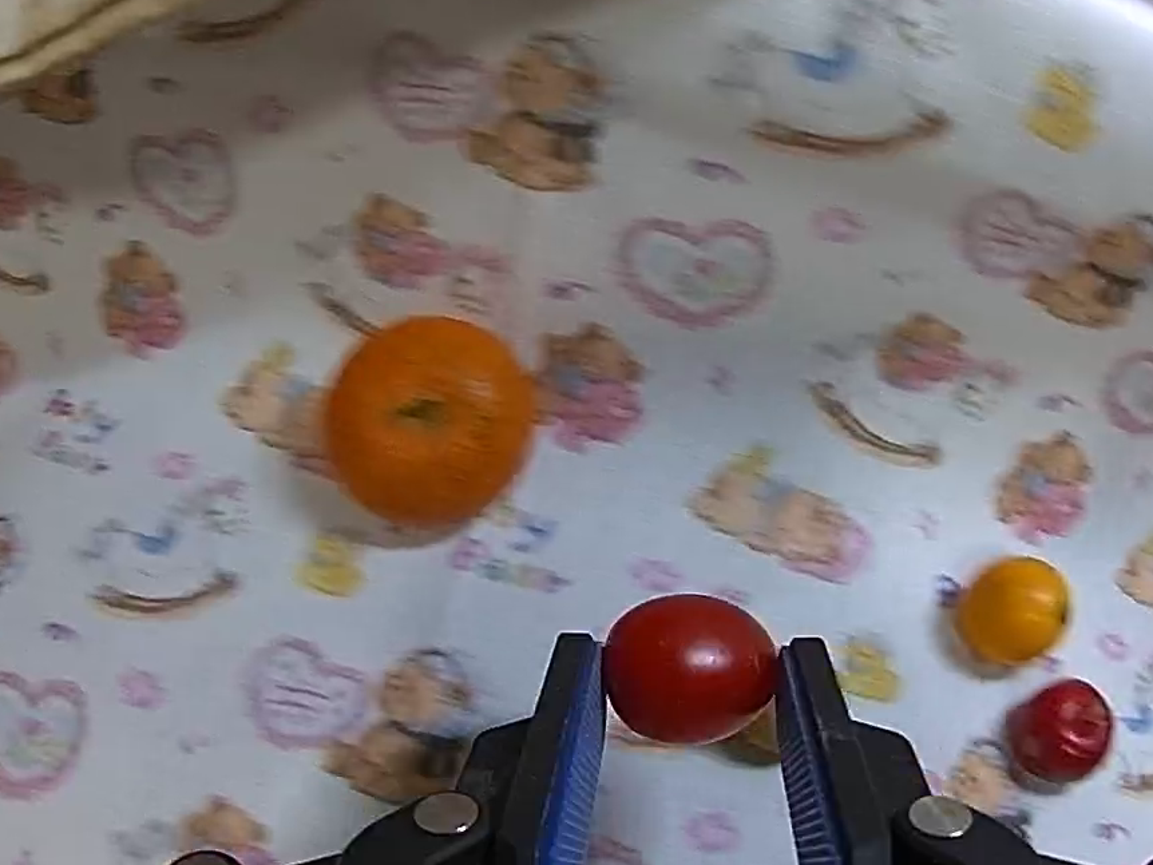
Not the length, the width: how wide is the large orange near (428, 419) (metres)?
About 0.047m across.

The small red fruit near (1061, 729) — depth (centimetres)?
Roughly 16.6cm.

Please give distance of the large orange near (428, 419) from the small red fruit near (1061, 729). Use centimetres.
Around 15.7cm.

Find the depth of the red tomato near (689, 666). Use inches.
The depth is 4.6in.

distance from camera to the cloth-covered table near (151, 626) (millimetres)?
Looks like 158mm.

